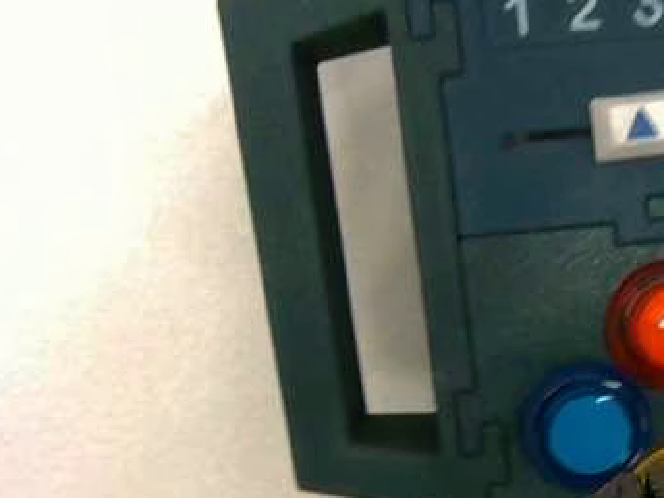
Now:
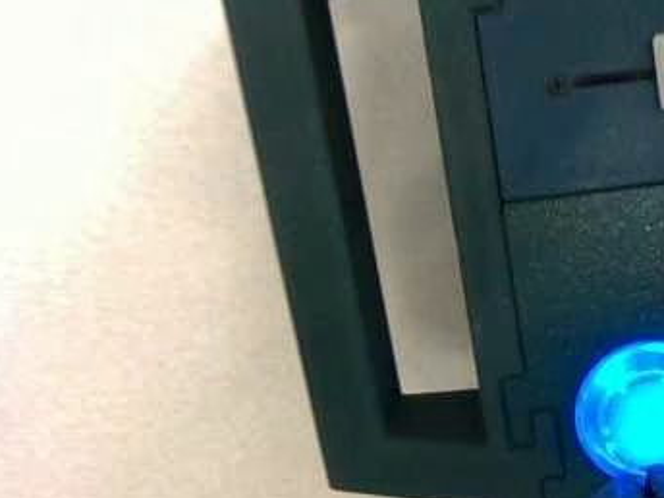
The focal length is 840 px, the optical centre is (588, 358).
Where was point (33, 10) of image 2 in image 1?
[55, 70]
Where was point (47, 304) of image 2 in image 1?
[45, 332]
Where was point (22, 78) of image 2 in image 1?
[40, 128]
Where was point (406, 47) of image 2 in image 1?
[386, 111]
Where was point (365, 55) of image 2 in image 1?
[348, 115]
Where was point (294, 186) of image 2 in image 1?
[279, 218]
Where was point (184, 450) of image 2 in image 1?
[163, 473]
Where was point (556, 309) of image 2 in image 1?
[505, 332]
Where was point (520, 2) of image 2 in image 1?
[478, 70]
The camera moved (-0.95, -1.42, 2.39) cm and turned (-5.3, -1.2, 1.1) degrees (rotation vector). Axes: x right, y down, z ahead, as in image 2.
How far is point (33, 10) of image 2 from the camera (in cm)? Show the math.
In image 1: (55, 70)
Lens distortion: too large to triangulate
Depth ~ 23.3 cm
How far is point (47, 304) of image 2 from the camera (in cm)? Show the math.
In image 1: (45, 332)
Lens distortion: small
With the camera's turn undone = (45, 332) rotated by (5.3, 1.2, -1.1) degrees = (65, 265)
Disparity in y = 265 - 304 = -39 px
Pixels from centre = 265 - 358 = -93 px
Depth = (focal length * move down - pixels from centre * move ahead) / disparity = (840 * (-1.42) - (-93) * 2.39) / (-39) = (-1192.8 - (-222.27)) / (-39) = -970.53 / (-39) = 24.9 cm
